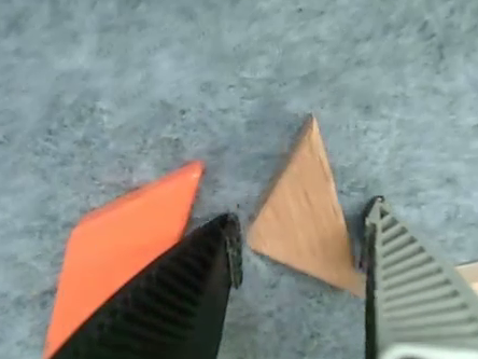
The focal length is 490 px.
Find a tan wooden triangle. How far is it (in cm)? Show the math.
Location: (296, 206)
Edge pixels: (247, 234), (340, 206)
Apparent size = sqrt((340 - 247)^2 + (234 - 206)^2) = 97 px
True size ≈ 2.4 cm
Distance from the camera = focal length * true size / apparent size = 490 * 2.4 / 97 = 12.1 cm
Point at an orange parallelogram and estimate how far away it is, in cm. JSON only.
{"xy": [124, 243], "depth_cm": 11.5}
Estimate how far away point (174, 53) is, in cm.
10.9
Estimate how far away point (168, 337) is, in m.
0.09
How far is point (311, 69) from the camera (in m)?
0.11
